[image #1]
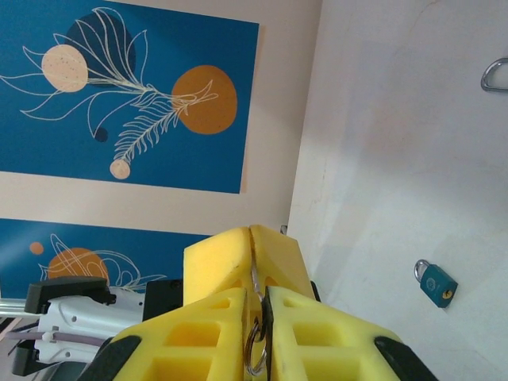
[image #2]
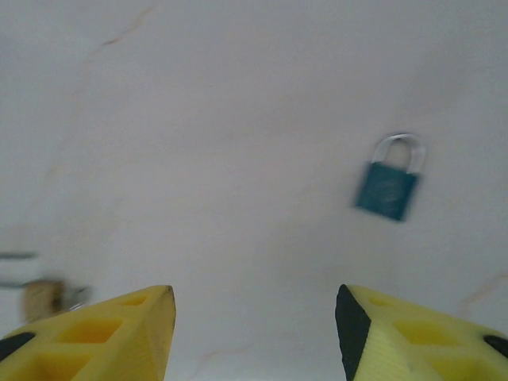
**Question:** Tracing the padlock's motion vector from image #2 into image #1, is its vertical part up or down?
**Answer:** down

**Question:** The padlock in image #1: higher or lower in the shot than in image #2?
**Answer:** lower

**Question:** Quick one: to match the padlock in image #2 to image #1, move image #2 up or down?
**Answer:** down

